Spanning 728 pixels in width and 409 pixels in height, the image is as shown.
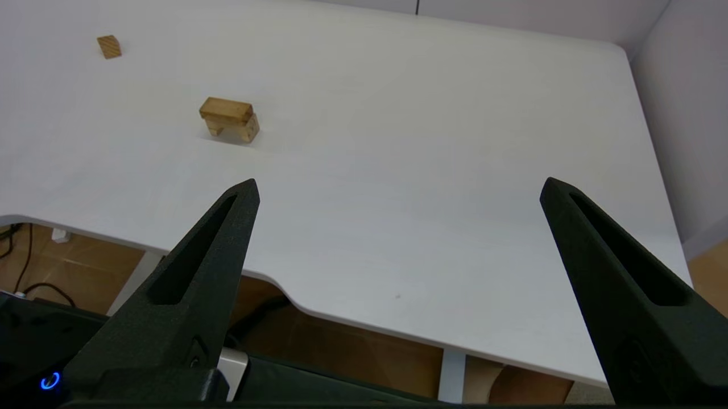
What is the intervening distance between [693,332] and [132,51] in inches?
30.20

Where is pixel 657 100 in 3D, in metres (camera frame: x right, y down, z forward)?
(0.429, -0.157, 0.534)

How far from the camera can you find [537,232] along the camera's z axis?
40.2 centimetres

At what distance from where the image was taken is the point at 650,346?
0.074 meters

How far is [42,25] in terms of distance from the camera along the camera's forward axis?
26.15 inches

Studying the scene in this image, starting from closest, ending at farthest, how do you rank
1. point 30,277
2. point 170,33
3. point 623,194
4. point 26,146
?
point 623,194
point 26,146
point 170,33
point 30,277

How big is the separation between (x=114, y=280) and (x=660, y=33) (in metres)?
1.372

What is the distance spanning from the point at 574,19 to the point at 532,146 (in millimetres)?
307

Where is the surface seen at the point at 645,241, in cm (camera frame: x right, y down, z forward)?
(30.4, 3.7, 39.5)

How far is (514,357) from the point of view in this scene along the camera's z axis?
324mm

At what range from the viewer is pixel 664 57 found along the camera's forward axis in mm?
541

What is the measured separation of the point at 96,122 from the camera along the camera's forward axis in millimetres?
509

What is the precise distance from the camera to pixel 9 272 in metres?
1.075

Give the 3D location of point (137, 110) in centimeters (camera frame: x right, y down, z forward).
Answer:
(-32.7, -13.9, 52.4)

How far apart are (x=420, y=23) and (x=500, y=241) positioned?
1.527ft

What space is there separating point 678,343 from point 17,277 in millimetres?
1475

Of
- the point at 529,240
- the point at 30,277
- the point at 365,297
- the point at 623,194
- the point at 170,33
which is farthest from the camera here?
the point at 30,277

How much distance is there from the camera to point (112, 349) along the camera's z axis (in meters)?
0.065

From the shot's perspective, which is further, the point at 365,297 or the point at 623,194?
the point at 623,194

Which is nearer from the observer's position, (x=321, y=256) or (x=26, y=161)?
(x=321, y=256)

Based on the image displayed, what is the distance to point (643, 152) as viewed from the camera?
1.559 ft

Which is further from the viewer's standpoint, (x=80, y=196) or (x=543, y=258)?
(x=80, y=196)

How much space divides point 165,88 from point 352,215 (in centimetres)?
37.3
